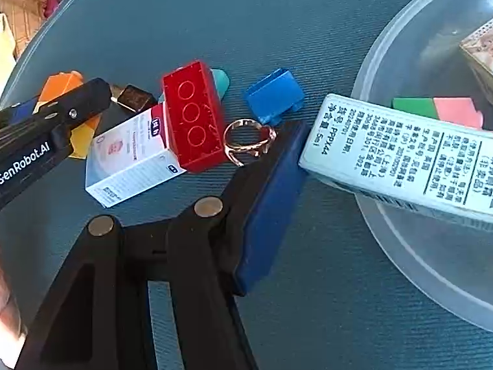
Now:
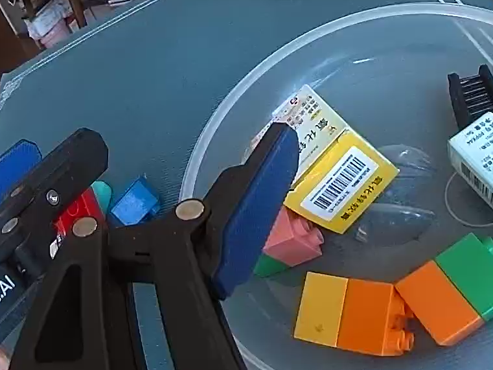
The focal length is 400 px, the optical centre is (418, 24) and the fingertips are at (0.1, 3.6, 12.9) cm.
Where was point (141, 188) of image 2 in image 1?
[288, 78]
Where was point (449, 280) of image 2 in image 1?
out of view
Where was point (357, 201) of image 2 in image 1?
out of view
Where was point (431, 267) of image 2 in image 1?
out of view
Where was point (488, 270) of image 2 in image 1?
out of view
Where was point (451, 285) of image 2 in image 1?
out of view
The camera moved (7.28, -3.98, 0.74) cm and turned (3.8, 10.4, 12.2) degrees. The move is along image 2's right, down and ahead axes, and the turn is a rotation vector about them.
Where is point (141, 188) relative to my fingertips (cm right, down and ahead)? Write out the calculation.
Match in image 1: (288, 78)
Lens distortion: too large to triangulate
Depth ≈ 18.9 cm
Right of the camera ≈ -17.2 cm
Down from the camera ≈ 10.2 cm
Offset = (right, down, depth) - fingertips = (-17.2, 10.2, 18.9) - (0.1, 3.6, 12.9) = (-17.3, 6.6, 6.0) cm
Between the fingers? no
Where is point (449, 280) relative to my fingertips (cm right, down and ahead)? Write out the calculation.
Match in image 1: out of view, so can't triangulate
Depth ≈ 12.7 cm
Right of the camera ≈ 1.2 cm
Down from the camera ≈ 9.5 cm
Offset = (right, down, depth) - fingertips = (1.2, 9.5, 12.7) - (0.1, 3.6, 12.9) = (1.1, 5.9, -0.2) cm
Between the fingers? no
